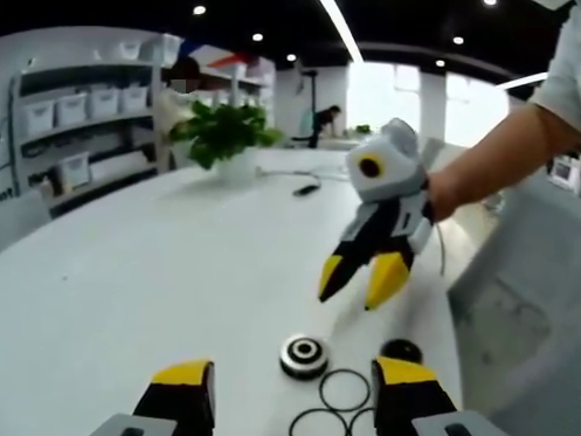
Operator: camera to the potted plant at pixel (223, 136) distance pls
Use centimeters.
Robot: Roughly 74.5 centimeters
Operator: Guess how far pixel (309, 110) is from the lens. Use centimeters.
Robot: Roughly 200.4 centimeters
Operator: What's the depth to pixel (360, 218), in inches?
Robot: Roughly 10.6 inches
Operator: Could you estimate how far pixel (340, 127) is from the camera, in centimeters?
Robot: Roughly 472.2 centimeters
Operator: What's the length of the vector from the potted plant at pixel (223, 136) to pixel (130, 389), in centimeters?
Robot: Roughly 72.8 centimeters
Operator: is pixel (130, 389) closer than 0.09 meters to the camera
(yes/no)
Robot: No
